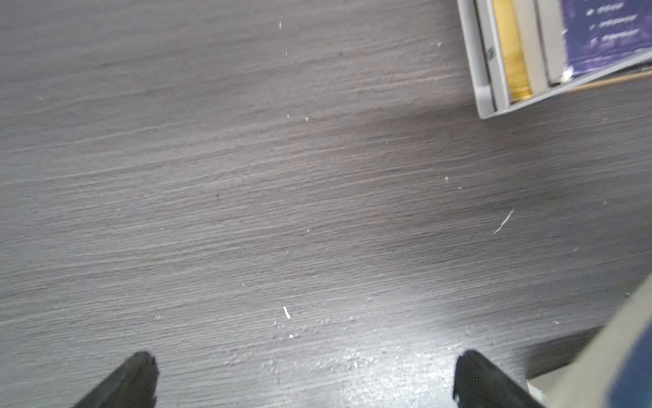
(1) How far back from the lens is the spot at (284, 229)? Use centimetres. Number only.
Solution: 24.8
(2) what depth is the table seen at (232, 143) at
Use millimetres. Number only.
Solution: 243
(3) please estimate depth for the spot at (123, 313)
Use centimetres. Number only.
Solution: 23.9
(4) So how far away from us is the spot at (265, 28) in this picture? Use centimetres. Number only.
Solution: 24.3
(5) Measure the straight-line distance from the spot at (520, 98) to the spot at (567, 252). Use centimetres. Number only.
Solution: 12.8
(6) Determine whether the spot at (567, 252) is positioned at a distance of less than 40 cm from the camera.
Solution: Yes
